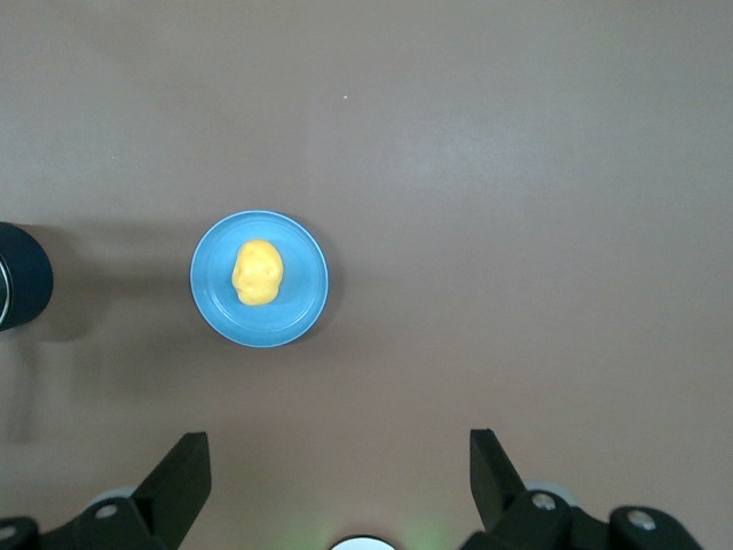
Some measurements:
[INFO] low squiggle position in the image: not visible
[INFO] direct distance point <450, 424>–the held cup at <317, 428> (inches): not in the image
[INFO] point <225, 328> z-depth (inches): 25
[INFO] camera-to-potato distance (inches): 23
